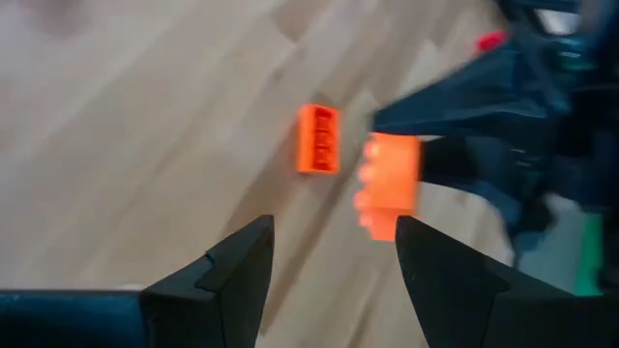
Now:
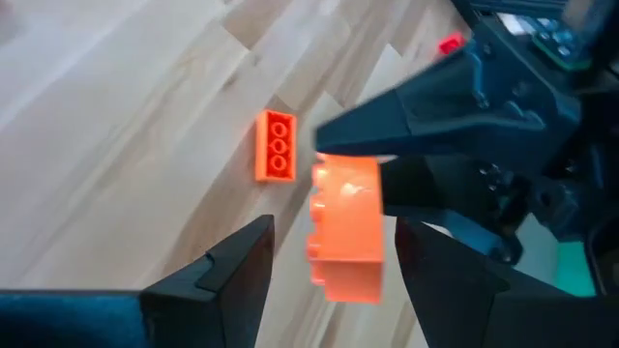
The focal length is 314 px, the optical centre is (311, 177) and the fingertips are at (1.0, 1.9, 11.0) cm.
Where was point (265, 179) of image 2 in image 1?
[308, 171]
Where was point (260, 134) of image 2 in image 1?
[303, 128]
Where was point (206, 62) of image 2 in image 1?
[253, 56]
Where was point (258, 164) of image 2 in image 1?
[301, 157]
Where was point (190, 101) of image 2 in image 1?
[238, 93]
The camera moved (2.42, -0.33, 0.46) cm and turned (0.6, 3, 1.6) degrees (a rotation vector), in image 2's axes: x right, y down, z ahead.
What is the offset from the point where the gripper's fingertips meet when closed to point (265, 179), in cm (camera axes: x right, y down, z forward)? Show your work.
In image 1: (308, 171)
Lens distortion: small
With the camera's turn undone = (308, 171) rotated by (-0.6, -3, -1.6) degrees = (291, 175)
Shift in x = 291 − 265 = 26 px
Pixels from centre = 291 − 311 = -20 px
Depth = (focal length × move right − pixels from centre × move ahead) ÷ shift = (314 × 2.42 − (-20) × 0.46) ÷ 26 = (759.88 − (-9.2)) ÷ 26 = 769.08 ÷ 26 = 29.6 cm
Right of the camera = (x − centre x) × depth ÷ focal length = (265 − 311) × 29.6 ÷ 314 = -4.3 cm
Down from the camera = (y − centre y) × depth ÷ focal length = (179 − 177) × 29.6 ÷ 314 = 0.2 cm
From the fingertips = (right, down, depth) − fingertips = (-4.3, 0.2, 29.6) − (1.0, 1.9, 11.0) = (-5.3, -1.7, 18.6) cm
Between the fingers? no
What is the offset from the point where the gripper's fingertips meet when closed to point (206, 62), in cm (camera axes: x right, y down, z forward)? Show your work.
In image 1: (253, 56)
Lens distortion: small
With the camera's turn undone = (253, 56) rotated by (-0.6, -3, -1.6) degrees = (233, 60)
Shift in x = 233 − 206 = 27 px
Pixels from centre = 233 − 311 = -78 px
Depth = (focal length × move right − pixels from centre × move ahead) ÷ shift = (314 × 2.42 − (-78) × 0.46) ÷ 27 = (759.88 − (-35.88)) ÷ 27 = 795.76 ÷ 27 = 29.5 cm
Right of the camera ≈ -10.0 cm
Down from the camera ≈ -10.9 cm
From the fingertips = (right, down, depth) − fingertips = (-10.0, -10.9, 29.5) − (1.0, 1.9, 11.0) = (-11.0, -12.8, 18.5) cm
Between the fingers? no
